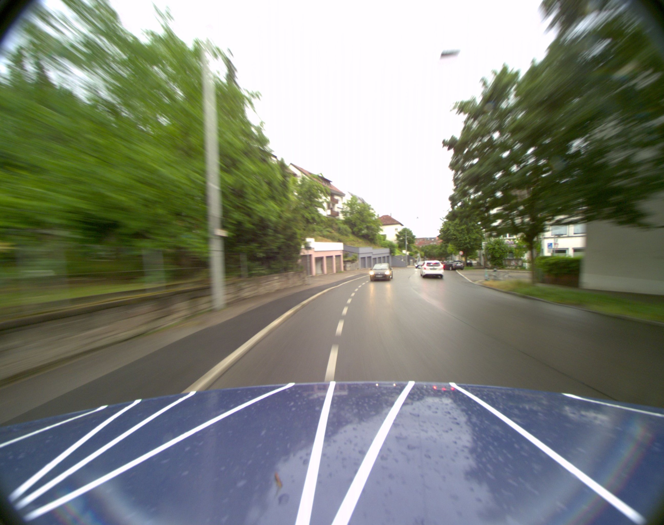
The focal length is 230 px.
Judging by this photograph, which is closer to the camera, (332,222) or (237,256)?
(237,256)

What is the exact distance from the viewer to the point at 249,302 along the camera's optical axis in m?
9.25

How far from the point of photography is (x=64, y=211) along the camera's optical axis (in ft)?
22.3

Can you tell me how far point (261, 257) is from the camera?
398 inches

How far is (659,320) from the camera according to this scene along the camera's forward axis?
18.9ft

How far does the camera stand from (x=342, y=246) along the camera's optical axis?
3399 cm

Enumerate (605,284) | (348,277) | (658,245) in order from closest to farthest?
(658,245), (605,284), (348,277)

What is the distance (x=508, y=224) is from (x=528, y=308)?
5324 millimetres

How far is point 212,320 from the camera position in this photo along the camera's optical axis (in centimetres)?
651

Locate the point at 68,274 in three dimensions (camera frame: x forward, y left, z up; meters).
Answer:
(7.15, 8.13, -0.29)

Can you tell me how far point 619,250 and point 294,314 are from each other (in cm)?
1507

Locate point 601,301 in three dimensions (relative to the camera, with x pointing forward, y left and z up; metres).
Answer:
(8.65, -9.94, -1.35)

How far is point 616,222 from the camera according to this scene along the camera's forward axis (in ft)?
30.7

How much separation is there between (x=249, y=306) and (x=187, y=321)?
2359 mm

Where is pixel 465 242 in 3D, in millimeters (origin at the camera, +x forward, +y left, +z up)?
(35952, -20327, 3408)

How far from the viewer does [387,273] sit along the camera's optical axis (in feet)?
64.9

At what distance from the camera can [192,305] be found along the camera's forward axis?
6427mm

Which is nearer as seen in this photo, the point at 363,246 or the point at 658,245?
the point at 658,245

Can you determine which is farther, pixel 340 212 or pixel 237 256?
pixel 340 212

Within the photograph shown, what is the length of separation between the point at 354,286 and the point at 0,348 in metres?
14.1

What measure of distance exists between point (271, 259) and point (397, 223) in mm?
73714

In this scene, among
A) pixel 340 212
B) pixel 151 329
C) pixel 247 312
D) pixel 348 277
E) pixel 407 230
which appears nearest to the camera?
pixel 151 329

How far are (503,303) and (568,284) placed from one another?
8.17 meters
